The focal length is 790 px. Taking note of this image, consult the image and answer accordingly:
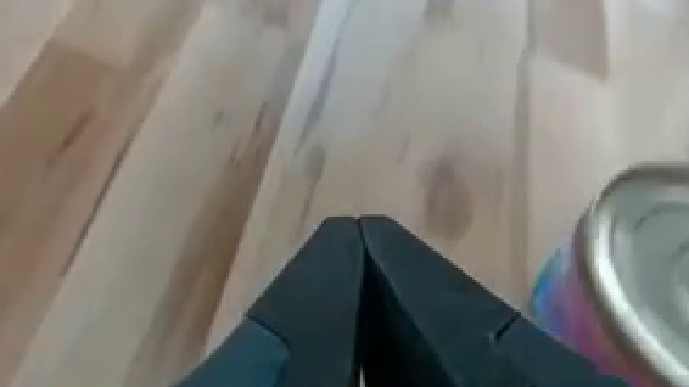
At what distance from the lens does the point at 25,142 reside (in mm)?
246

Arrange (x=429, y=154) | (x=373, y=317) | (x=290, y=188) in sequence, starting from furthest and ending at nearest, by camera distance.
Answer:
(x=429, y=154), (x=290, y=188), (x=373, y=317)

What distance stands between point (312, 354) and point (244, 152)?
0.209 meters

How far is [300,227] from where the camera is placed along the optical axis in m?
0.261

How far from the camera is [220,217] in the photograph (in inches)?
10.00

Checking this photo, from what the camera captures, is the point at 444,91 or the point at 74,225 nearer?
the point at 74,225

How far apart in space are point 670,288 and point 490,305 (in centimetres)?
17.9

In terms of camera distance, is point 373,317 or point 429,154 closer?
point 373,317

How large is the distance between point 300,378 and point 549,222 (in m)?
0.246

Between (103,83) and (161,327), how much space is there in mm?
93

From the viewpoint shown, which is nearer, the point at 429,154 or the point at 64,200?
the point at 64,200

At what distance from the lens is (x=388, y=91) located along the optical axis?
312mm

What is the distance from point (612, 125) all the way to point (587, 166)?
3.1 centimetres

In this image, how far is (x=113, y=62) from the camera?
0.908 feet

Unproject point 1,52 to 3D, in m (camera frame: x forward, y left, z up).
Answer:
(0.263, 0.119, 0.049)

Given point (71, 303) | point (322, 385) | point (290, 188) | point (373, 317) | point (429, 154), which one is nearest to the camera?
point (322, 385)

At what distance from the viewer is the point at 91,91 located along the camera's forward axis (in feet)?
0.872

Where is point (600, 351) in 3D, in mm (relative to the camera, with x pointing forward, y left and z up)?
(231, -71, -44)

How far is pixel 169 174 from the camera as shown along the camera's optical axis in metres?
0.257

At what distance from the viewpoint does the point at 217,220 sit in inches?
9.97

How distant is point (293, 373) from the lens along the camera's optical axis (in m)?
0.065

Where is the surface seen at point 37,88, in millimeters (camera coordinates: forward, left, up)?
(259, 104, 36)

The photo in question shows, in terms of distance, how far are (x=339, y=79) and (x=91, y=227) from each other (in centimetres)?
11.7
